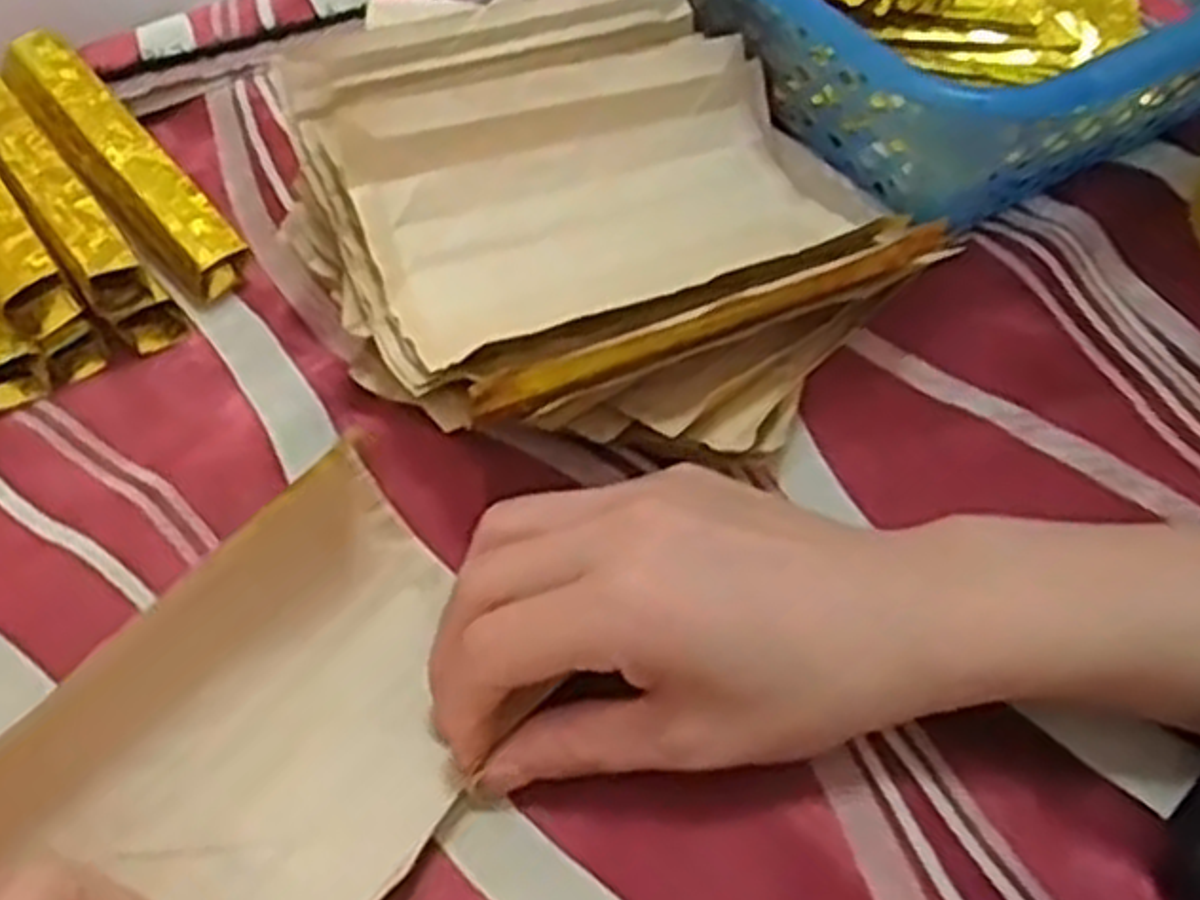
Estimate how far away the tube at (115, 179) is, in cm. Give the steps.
Edges: (12, 42), (232, 286)
True span ≈ 12.1 cm
Apparent span = √((232 - 12)² + (286 - 42)²) = 329 px
Focal length ≈ 1290 px
Depth = focal length · true span / apparent span = 1290 · 12.1 / 329 = 47.4 cm
